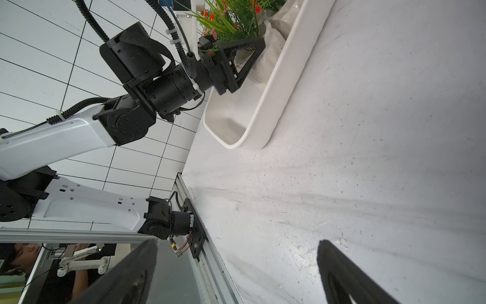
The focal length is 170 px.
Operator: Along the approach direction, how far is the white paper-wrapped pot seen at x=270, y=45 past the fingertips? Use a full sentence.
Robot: The white paper-wrapped pot seen at x=270, y=45 lies ahead of the gripper tips, along the gripper axis, by 267 mm.
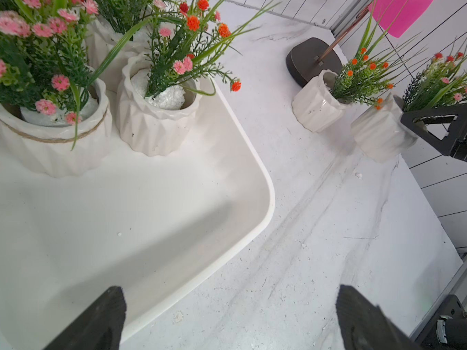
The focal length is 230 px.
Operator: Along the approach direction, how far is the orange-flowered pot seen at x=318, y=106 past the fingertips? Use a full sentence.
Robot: The orange-flowered pot seen at x=318, y=106 lies ahead of the gripper tips, along the gripper axis, by 367 mm.
